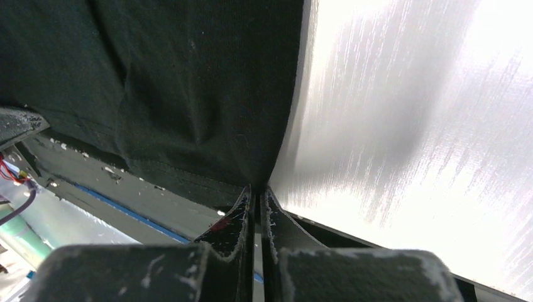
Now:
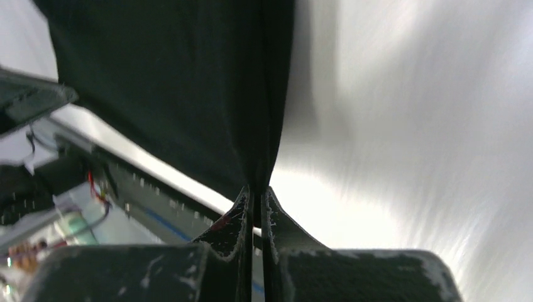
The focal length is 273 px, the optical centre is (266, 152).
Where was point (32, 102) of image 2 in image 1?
out of view
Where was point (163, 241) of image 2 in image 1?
[107, 223]
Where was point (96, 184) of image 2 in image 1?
[8, 161]
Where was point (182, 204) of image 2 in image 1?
[122, 171]
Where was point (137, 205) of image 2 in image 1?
[67, 181]
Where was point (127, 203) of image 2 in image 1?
[54, 180]
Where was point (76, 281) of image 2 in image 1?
on the gripper
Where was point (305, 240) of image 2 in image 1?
on the gripper
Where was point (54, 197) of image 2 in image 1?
out of view
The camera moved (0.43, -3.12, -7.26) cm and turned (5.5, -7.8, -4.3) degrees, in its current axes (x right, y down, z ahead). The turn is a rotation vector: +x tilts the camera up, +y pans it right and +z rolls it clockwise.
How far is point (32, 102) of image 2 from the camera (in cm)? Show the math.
In image 1: out of view, so can't triangulate
Depth ≈ 26.9 cm
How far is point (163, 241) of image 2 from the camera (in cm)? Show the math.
In image 1: (107, 223)
Lens distortion: small
Corrected for the turn = (107, 223) rotated by (-5.5, 7.8, 4.3) degrees = (144, 235)
Disparity in x = 144 - 163 = -19 px
Pixels from centre = 144 - 266 = -122 px
Depth = (focal length · move right - pixels from centre · move ahead) / disparity = (273 · 0.43 - (-122) · (-7.26)) / (-19) = (117.39 - 885.72) / (-19) = -768.33 / (-19) = 40.4 cm
